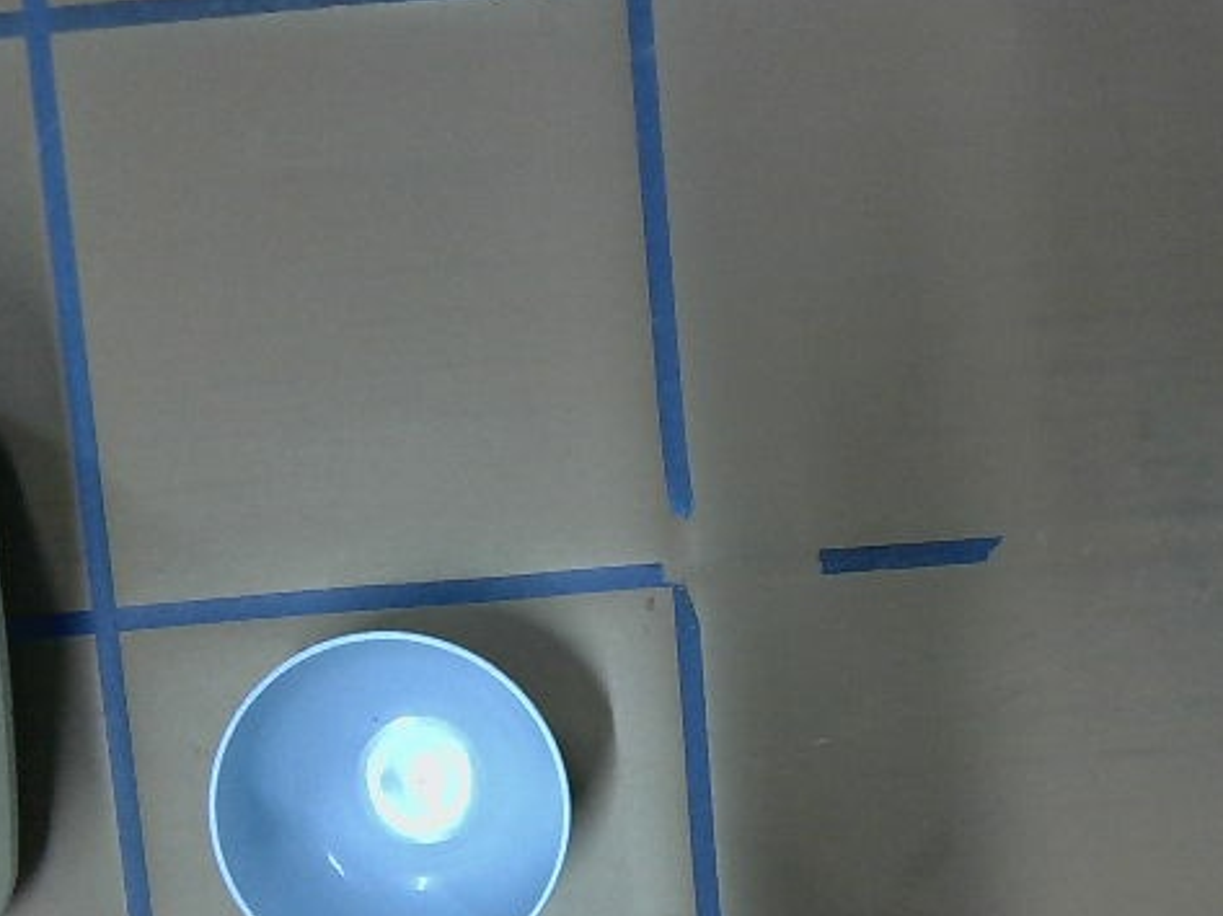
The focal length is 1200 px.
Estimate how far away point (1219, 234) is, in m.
0.48
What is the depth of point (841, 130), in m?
0.48
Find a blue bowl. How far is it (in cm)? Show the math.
Position in the image: (391, 800)
Edges: (210, 809), (570, 809)
Span in pixels = 570 - 210 = 360 px
Actual span: about 13.7 cm
Depth = focal length * actual span / span in pixels = 1200 * 13.7 / 360 = 45.7 cm
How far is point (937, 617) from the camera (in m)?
0.49
